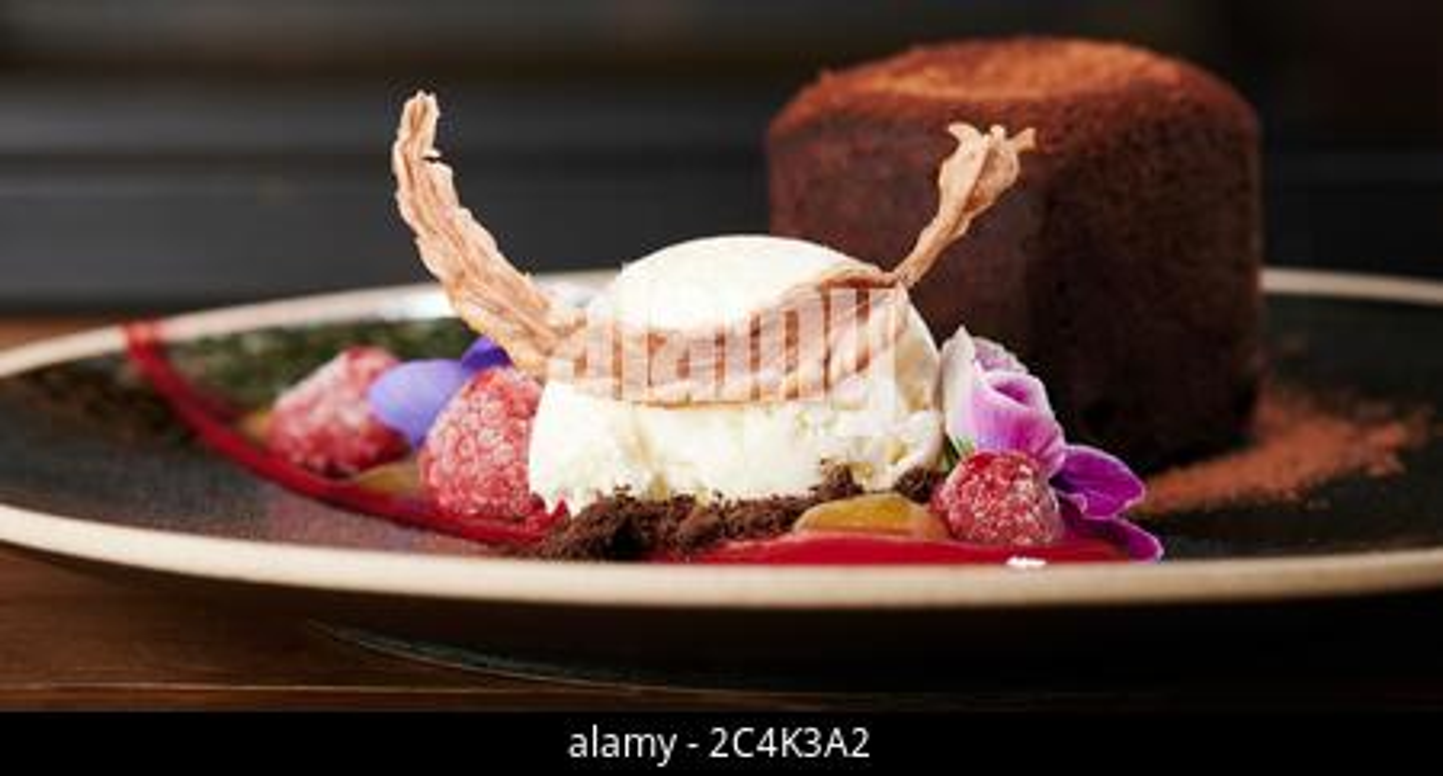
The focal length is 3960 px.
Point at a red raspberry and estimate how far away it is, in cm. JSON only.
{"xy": [482, 447], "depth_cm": 54.7}
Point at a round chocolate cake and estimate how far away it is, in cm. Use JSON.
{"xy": [1069, 226], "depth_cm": 58.8}
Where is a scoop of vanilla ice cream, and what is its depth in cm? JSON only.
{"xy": [735, 434], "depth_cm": 51.5}
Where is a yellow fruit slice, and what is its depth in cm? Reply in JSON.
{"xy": [873, 517], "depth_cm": 49.5}
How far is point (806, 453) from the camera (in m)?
0.514
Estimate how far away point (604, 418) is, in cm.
52.1
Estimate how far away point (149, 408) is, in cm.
61.5
